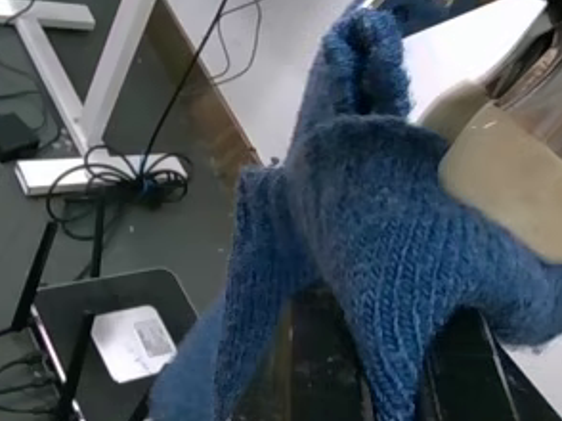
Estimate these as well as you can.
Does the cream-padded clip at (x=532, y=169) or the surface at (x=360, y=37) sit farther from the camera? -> Measured from the camera, the farther of the cream-padded clip at (x=532, y=169) and the surface at (x=360, y=37) is the surface at (x=360, y=37).
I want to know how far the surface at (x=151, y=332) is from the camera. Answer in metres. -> The distance between the lens and the surface at (x=151, y=332) is 1.095 m.
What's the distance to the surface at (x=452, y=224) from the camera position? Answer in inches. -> Looking through the camera, the surface at (x=452, y=224) is about 3.1 in away.
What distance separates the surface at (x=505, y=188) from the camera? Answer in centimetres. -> From the viewpoint of this photo, the surface at (x=505, y=188) is 8.3 cm away.
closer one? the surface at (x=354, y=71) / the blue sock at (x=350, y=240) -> Between the surface at (x=354, y=71) and the blue sock at (x=350, y=240), the lens is nearest to the blue sock at (x=350, y=240).
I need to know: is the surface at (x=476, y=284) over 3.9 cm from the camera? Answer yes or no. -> Yes
